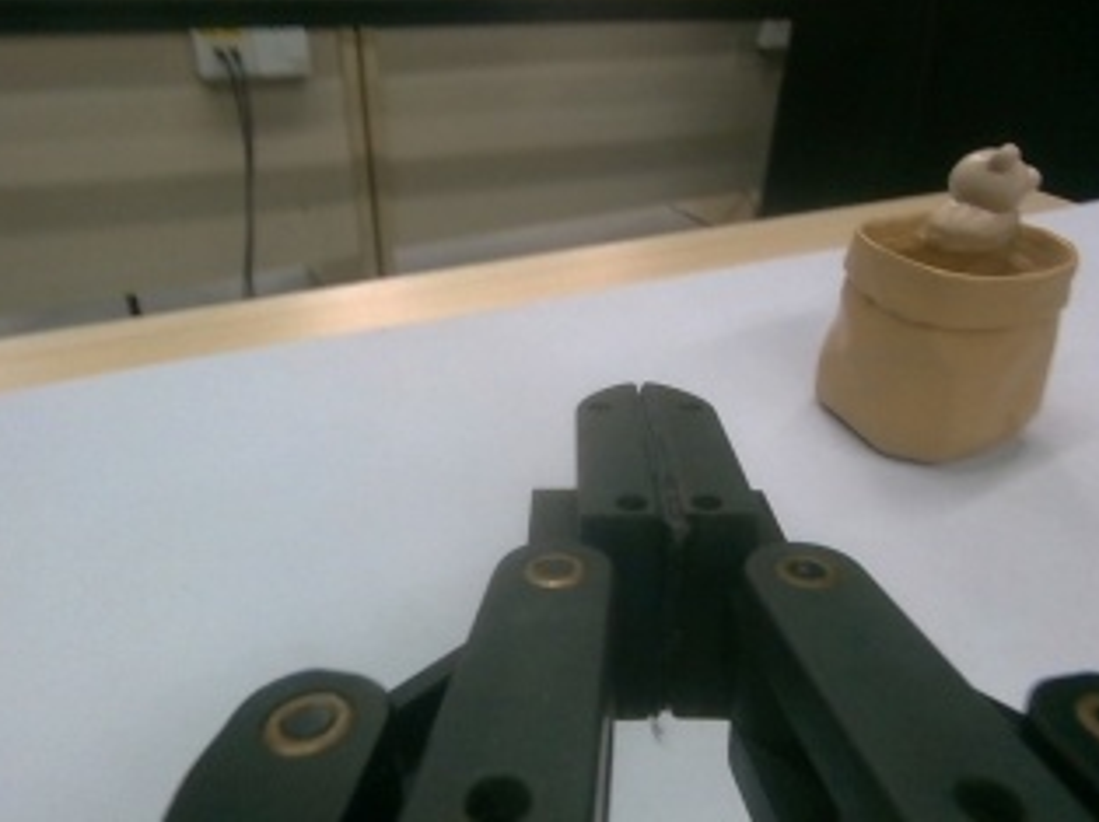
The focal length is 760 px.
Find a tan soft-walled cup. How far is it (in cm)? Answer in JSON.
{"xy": [936, 351], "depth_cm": 25.9}
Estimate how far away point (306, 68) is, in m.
1.22
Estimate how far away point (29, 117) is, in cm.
109.5
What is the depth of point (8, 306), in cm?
120.6
